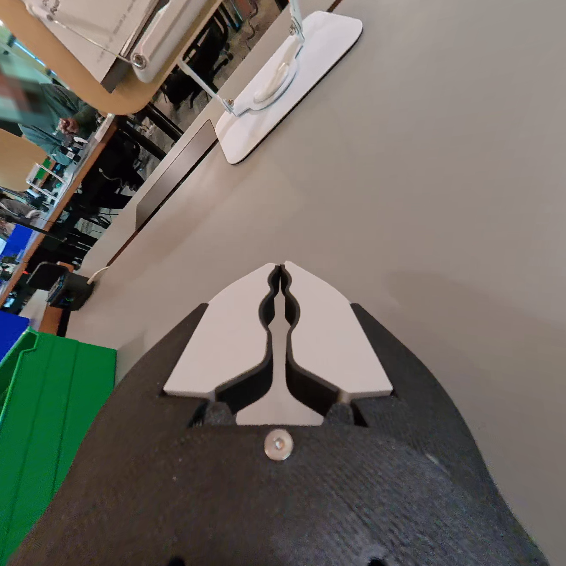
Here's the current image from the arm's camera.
Report the point-to-point distance between the plain grey table near column 429, row 183 and the small black charger block near column 73, row 291.
64.2 cm
Need the camera-distance difference: the spot at column 411, row 44 minus the plain grey table near column 429, row 183.
5.5 cm
What is the distance between the camera and the small black charger block near column 73, row 291?
49.9 cm
